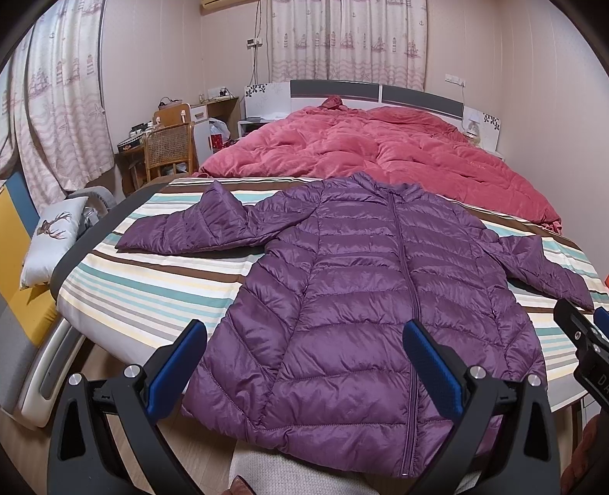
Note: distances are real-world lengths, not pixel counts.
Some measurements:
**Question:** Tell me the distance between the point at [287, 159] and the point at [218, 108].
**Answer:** 207.0 centimetres

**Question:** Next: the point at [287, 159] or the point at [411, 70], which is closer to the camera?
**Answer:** the point at [287, 159]

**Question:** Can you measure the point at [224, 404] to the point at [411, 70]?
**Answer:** 265.3 centimetres

